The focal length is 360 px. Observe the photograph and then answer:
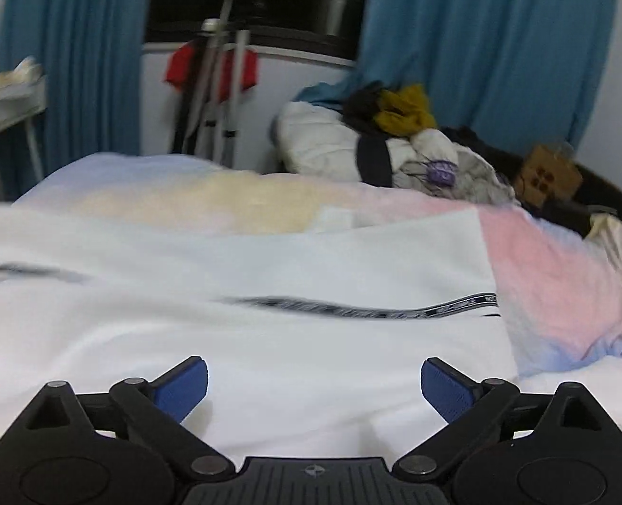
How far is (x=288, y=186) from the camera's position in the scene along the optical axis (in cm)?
65.3

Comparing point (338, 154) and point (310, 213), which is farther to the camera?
point (338, 154)

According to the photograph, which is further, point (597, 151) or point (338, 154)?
point (597, 151)

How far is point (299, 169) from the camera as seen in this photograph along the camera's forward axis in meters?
1.16

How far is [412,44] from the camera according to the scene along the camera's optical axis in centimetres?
139.6

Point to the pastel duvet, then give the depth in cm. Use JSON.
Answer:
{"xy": [565, 268], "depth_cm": 60.7}

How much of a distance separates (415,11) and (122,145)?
157.2cm

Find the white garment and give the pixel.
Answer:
(226,326)

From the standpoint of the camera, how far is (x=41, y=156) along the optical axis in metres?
1.52

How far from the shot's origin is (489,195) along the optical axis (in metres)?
1.22

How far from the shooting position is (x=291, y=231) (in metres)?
0.55

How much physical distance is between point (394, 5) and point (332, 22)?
0.40 meters

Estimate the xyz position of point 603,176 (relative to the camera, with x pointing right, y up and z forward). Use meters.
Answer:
(1.621, 0.459, 1.470)

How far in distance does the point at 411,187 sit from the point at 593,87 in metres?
1.51

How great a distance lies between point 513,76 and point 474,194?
2.963 feet

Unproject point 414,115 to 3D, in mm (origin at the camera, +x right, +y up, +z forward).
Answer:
(394, 533, 1269)

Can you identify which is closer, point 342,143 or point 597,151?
point 342,143

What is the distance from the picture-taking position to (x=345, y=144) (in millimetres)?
1235

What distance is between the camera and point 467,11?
1344 millimetres
